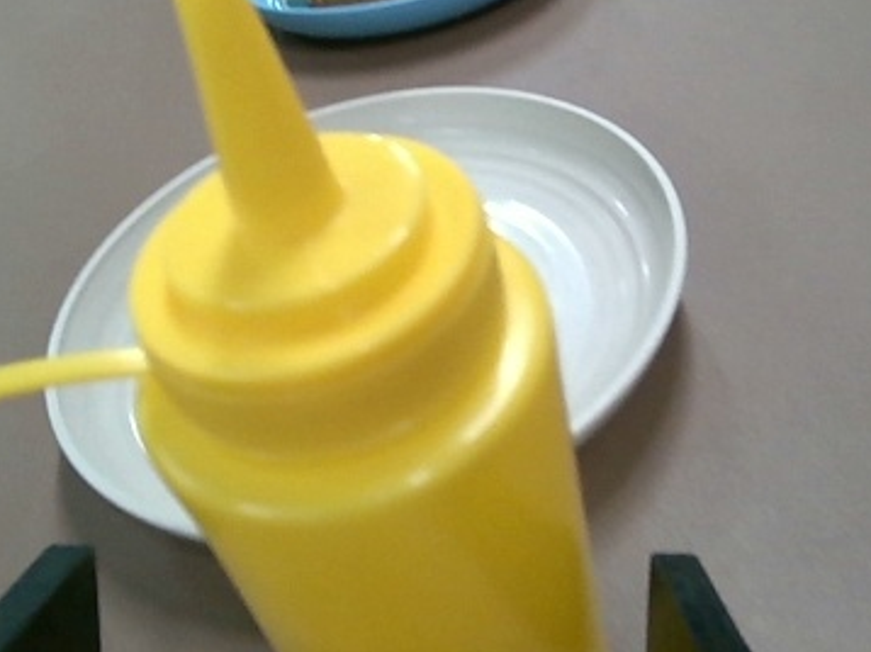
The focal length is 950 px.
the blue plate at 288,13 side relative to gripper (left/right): left
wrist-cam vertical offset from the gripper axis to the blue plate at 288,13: up 5.2 inches
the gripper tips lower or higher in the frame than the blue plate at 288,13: lower
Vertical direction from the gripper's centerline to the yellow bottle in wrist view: up
